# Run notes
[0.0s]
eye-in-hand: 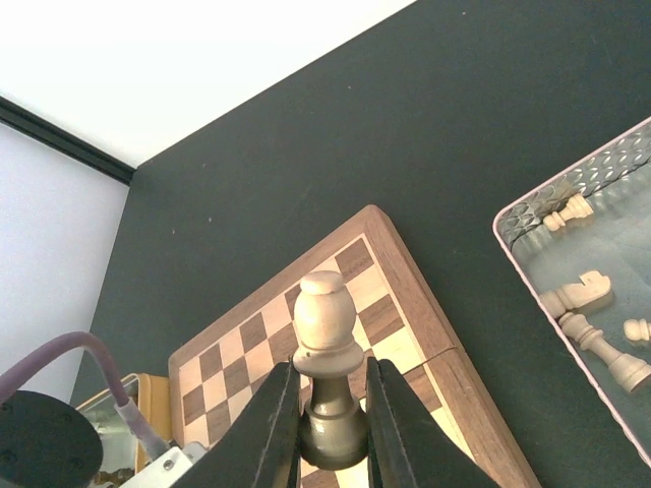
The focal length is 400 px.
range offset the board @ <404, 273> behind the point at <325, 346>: 21.9 cm.
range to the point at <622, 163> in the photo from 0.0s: 24.3 cm.
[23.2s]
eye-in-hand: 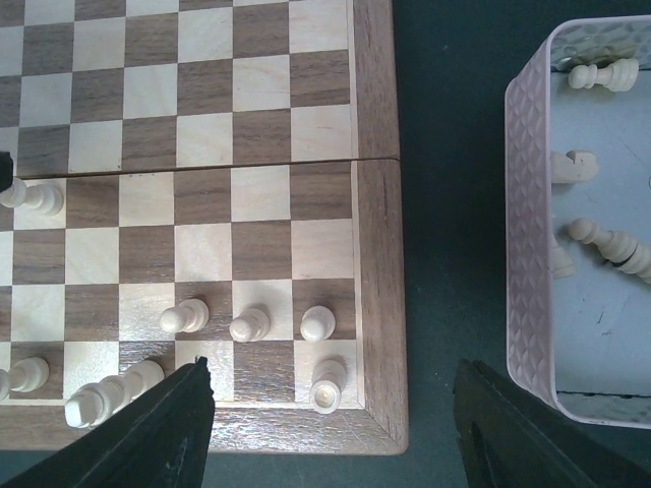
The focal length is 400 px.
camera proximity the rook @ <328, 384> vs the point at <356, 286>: The rook @ <328, 384>.
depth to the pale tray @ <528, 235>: 18.2 cm.
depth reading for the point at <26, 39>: 22.3 cm.
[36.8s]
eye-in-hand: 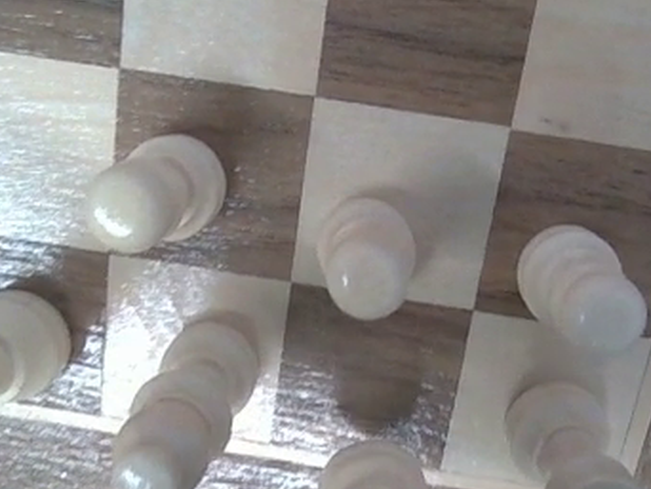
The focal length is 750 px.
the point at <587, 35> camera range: 11.3 cm.
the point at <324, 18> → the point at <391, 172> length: 2.5 cm.
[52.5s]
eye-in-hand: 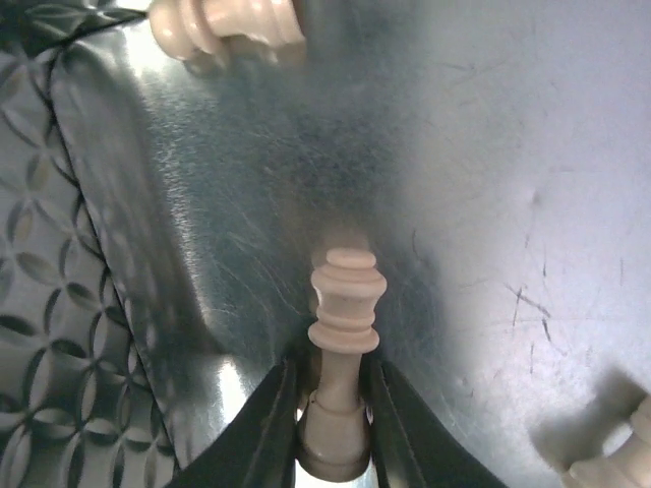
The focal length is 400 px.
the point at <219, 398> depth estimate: 9.9 cm.
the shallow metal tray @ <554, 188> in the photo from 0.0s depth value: 24.5 cm.
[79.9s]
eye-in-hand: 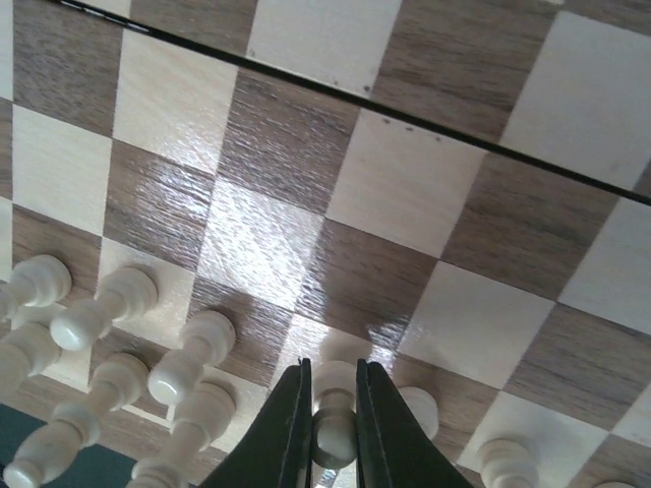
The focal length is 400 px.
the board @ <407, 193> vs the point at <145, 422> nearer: The board @ <407, 193>.
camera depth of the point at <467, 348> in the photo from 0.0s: 27.7 cm.
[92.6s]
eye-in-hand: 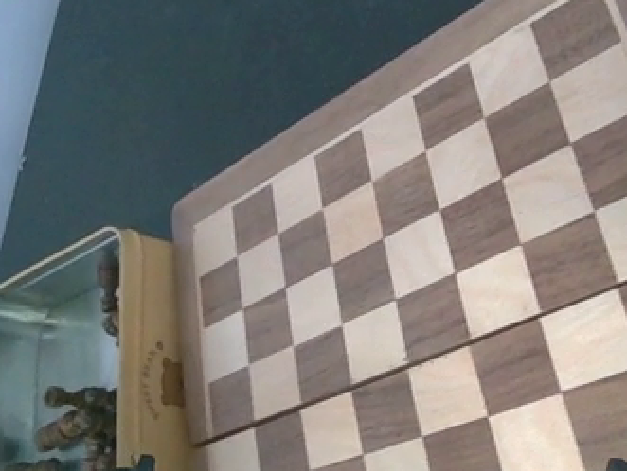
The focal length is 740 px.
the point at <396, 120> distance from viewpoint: 34.0 cm.
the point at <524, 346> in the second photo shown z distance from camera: 18.5 cm.
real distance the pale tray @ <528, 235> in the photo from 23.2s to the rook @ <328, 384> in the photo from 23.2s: 11.2 cm.
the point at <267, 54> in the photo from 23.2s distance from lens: 20.8 cm.
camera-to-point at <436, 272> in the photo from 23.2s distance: 21.5 cm.
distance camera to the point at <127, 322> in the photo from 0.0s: 57.4 cm.
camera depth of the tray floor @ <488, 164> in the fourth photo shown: 8.6 cm.
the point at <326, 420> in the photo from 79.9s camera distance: 8.6 cm.
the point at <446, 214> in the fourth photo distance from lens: 8.9 cm.
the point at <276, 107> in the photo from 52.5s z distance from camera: 8.4 cm.
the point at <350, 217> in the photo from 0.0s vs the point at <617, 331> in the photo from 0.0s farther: The point at <350, 217> in the photo from 0.0s.
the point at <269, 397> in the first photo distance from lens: 7.2 cm.
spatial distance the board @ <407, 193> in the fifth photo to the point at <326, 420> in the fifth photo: 5.5 cm.
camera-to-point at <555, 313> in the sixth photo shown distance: 26.3 cm.
